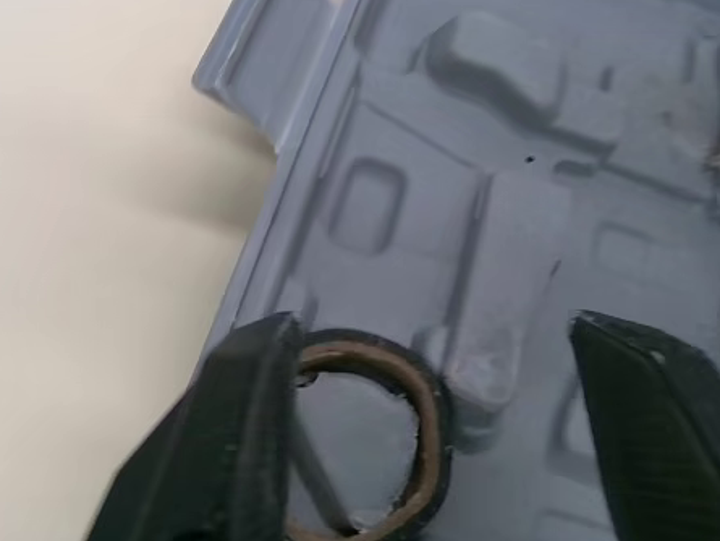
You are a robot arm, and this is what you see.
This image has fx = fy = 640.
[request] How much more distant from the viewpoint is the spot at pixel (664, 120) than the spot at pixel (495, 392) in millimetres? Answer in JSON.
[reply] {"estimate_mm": 42}
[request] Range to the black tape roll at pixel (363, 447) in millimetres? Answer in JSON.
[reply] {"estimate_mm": 119}
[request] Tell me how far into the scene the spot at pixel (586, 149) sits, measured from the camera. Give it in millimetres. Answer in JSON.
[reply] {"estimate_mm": 154}
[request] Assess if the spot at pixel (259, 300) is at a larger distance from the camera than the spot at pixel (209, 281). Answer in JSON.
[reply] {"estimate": false}
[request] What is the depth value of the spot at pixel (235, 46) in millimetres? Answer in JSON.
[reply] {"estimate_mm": 121}
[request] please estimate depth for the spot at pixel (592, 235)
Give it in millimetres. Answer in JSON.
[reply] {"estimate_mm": 151}
